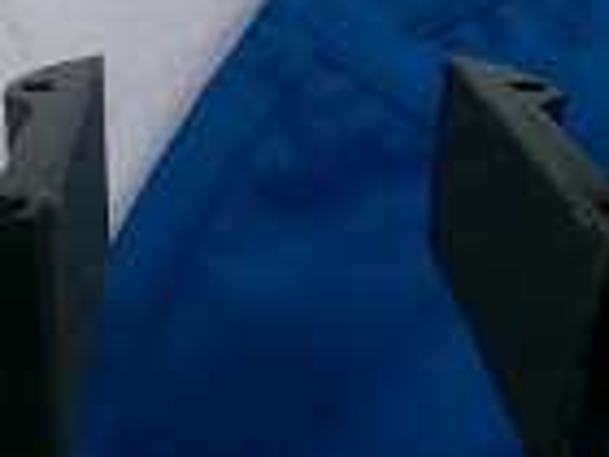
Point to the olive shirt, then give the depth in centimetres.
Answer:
Not in this picture.
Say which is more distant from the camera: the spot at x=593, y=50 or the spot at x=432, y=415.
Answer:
spot at x=593, y=50
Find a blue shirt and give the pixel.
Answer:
x=402, y=324
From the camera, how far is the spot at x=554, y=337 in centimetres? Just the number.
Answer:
8.6
